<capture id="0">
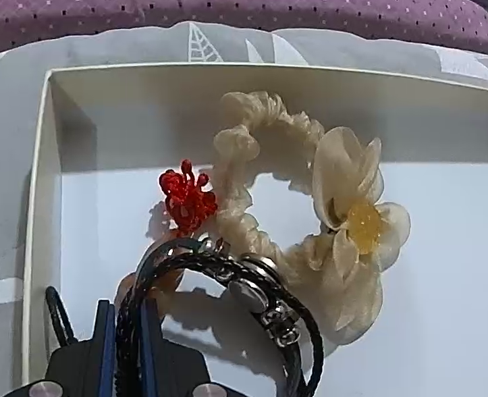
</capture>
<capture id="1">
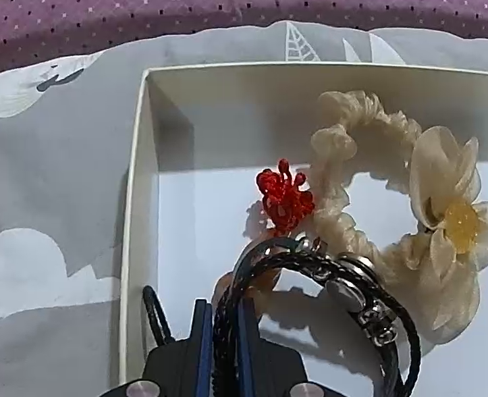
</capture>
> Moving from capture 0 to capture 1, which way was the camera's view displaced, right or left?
Left
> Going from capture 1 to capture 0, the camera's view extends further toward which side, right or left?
Right
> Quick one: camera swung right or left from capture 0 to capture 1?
Left
